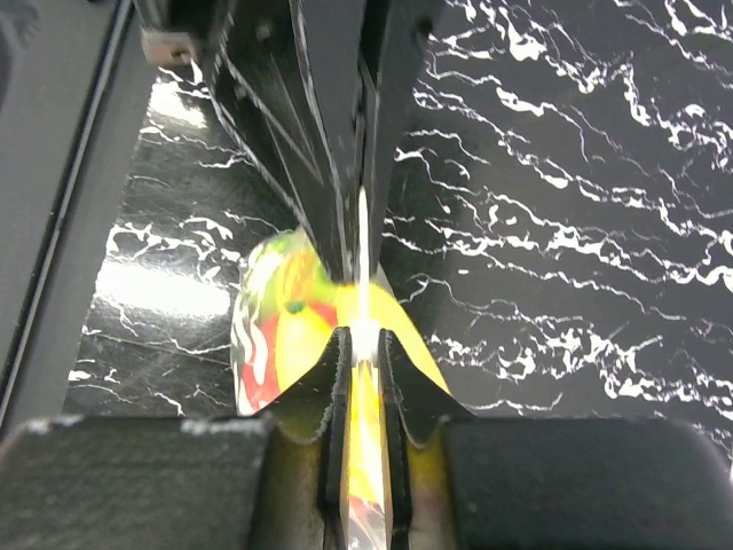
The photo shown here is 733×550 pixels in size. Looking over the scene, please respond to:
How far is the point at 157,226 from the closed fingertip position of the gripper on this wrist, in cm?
26.0

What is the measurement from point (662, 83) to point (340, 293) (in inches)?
19.37

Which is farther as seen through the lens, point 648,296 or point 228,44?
point 648,296

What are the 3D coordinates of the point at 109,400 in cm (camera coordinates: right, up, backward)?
(-20.1, -9.2, -34.1)

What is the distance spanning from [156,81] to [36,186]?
0.377 feet

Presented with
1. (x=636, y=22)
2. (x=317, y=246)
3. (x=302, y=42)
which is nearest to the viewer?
(x=302, y=42)

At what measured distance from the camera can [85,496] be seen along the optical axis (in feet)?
0.100

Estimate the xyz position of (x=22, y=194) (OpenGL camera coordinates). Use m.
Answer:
(-0.249, 0.061, -0.316)

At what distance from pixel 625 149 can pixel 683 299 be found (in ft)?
0.592

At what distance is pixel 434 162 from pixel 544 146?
118mm

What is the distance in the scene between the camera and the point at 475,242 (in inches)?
16.47

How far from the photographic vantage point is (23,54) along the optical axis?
31.1cm

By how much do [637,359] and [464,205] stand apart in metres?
0.262

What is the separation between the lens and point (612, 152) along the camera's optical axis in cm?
45.5

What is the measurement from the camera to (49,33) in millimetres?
315

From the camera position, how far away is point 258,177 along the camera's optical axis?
361mm

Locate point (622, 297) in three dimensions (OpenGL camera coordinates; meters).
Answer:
(0.265, -0.018, -0.470)

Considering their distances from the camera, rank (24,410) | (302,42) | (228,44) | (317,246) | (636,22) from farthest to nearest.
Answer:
(636,22) → (24,410) → (317,246) → (228,44) → (302,42)

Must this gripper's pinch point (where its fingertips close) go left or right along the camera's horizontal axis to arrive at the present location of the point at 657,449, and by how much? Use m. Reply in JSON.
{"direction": "right", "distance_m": 0.023}

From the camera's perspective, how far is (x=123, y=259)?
0.338 metres

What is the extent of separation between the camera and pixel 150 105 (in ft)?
1.104

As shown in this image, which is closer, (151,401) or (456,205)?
(151,401)

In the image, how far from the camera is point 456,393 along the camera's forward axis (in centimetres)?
42.2

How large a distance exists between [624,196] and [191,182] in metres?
0.419

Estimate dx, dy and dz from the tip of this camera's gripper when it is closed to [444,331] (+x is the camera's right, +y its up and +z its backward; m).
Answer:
(0.070, -0.028, -0.266)

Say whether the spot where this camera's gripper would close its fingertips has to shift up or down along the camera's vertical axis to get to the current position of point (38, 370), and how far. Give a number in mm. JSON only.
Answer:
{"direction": "down", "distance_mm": 48}
